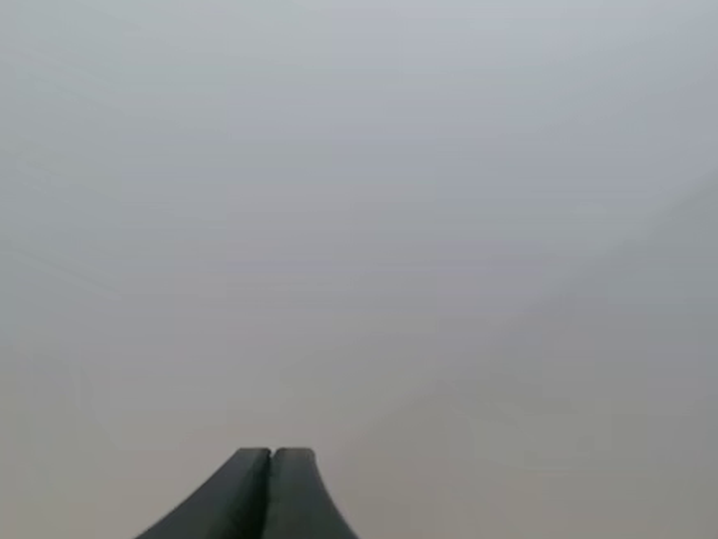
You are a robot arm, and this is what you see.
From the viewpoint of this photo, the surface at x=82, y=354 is 20.0in away.
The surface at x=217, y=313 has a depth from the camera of 20.4in.
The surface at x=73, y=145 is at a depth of 18.7in.
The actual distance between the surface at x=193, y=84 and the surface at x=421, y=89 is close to 6.9in.
